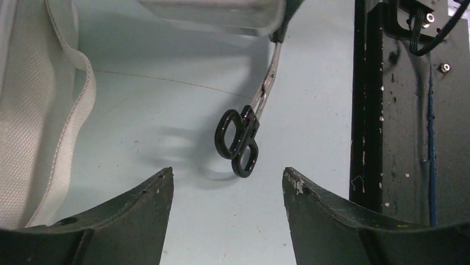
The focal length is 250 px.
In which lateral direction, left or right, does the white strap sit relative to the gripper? Left.
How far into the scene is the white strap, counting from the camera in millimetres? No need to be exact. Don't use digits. One hundred forty millimetres.
